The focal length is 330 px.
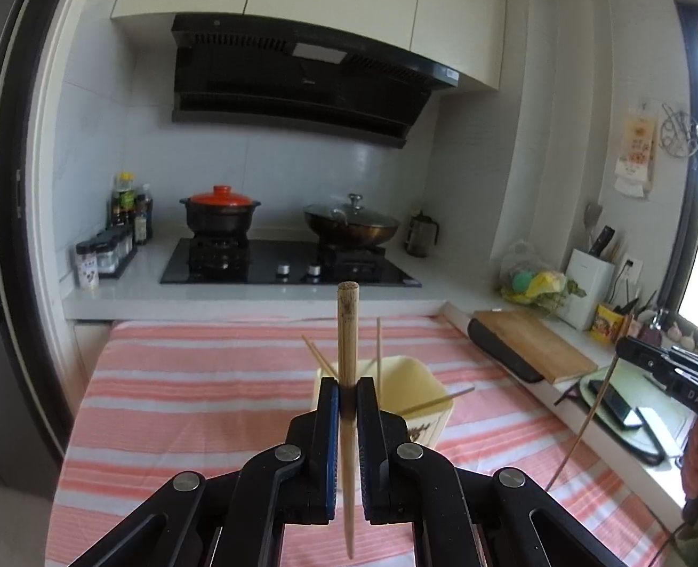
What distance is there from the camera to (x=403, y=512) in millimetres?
62

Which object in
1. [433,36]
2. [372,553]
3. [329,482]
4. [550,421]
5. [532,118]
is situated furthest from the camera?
[532,118]

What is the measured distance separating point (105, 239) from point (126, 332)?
11.57 inches

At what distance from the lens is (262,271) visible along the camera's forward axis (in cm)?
91.0

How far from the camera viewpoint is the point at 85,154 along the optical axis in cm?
62.3

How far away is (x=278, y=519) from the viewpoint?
5.9 cm

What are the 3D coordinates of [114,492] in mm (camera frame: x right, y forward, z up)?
(-295, 270, -257)

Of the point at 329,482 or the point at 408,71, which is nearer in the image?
the point at 329,482

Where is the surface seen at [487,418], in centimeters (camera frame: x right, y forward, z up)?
(26.5, 54.9, -25.2)

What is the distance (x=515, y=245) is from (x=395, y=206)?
562 mm

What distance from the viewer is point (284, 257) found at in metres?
1.059

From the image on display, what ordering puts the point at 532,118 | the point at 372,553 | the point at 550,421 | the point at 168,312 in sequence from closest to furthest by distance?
the point at 372,553, the point at 550,421, the point at 168,312, the point at 532,118

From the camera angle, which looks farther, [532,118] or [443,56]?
[532,118]

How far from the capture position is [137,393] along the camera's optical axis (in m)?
0.444

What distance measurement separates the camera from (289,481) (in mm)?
69

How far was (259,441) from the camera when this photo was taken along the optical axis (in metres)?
0.424

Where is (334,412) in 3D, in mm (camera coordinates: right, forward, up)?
(-5, 97, -40)

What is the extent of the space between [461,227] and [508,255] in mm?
229

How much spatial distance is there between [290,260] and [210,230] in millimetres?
274

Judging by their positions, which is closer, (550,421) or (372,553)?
(372,553)

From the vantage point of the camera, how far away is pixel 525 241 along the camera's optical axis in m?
1.096

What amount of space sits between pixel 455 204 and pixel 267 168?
74.6cm

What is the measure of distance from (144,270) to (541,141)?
136.3 cm
